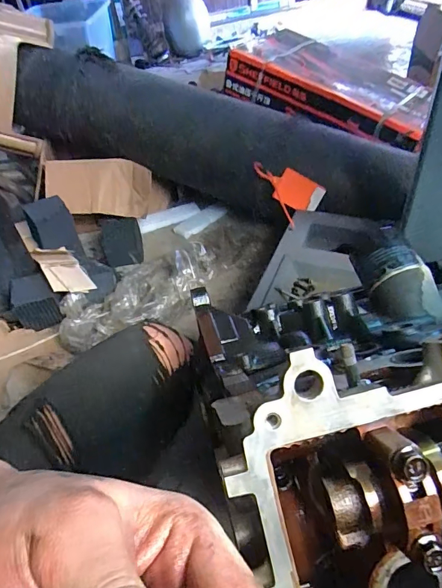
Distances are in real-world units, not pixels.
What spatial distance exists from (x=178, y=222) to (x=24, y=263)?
1.543 feet

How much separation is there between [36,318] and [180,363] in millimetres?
631

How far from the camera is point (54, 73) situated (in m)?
1.206

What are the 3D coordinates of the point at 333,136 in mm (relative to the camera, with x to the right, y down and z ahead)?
(294, -411, 1095)

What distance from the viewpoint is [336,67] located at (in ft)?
4.723

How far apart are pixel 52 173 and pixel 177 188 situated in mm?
370

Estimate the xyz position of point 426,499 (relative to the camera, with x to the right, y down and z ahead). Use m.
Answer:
(0.078, 0.078, 0.159)

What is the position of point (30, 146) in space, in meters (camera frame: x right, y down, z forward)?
(-0.596, -0.462, 1.316)

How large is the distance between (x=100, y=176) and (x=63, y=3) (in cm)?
174.5

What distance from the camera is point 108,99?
1.226 meters

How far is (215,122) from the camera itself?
1176mm

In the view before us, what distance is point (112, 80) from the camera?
3.874 ft

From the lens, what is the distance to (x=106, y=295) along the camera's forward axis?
1.054 m

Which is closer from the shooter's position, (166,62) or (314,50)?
(314,50)

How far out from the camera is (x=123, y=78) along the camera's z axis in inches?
46.06

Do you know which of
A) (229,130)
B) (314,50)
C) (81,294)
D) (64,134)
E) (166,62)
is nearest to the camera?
(81,294)

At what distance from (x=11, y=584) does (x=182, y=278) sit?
96.9 centimetres

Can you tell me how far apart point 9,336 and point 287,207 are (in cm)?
75.6

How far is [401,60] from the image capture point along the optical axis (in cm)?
213.6

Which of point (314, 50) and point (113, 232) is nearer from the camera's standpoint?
point (113, 232)

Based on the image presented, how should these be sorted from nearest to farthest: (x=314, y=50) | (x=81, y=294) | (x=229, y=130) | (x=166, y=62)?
(x=81, y=294) < (x=229, y=130) < (x=314, y=50) < (x=166, y=62)

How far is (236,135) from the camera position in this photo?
46.52 inches

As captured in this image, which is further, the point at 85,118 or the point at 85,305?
the point at 85,118
